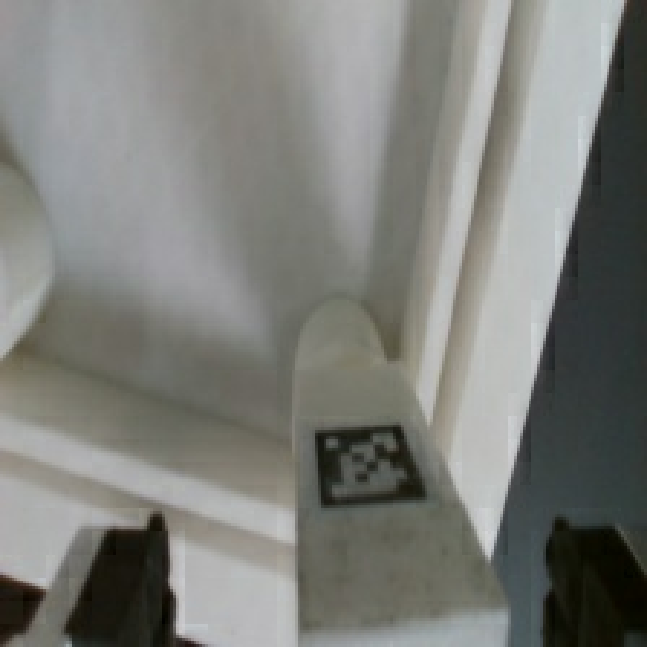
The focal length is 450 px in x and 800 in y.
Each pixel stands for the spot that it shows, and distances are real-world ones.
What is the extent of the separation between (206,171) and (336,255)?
0.150 ft

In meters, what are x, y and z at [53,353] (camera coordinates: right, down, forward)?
(-0.094, 0.007, 0.156)

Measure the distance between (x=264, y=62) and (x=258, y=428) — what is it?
0.07 meters

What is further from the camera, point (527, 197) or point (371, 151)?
point (371, 151)

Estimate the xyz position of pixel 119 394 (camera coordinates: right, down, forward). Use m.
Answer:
(-0.071, 0.015, 0.156)

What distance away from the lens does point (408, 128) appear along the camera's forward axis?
151mm

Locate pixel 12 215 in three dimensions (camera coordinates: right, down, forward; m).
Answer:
(-0.094, -0.017, 0.136)

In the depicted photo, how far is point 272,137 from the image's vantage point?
14.8 centimetres

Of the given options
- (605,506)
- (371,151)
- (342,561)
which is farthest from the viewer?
(605,506)

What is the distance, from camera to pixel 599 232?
164 mm

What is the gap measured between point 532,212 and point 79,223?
0.14m

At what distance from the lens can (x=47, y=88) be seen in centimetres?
14.2

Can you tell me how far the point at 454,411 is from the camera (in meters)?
0.14

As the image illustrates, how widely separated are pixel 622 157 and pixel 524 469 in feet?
0.24

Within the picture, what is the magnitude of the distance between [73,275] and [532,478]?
0.564 feet

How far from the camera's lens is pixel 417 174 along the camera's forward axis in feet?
0.50

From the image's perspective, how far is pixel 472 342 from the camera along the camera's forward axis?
13.7cm

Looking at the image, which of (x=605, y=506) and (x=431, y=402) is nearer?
(x=431, y=402)

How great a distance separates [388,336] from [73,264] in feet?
0.35

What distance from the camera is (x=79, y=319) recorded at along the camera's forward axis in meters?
0.15

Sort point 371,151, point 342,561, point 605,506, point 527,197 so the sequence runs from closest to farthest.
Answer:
point 342,561, point 527,197, point 371,151, point 605,506

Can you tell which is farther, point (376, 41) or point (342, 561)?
point (376, 41)

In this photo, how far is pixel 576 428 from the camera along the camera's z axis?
0.18 m
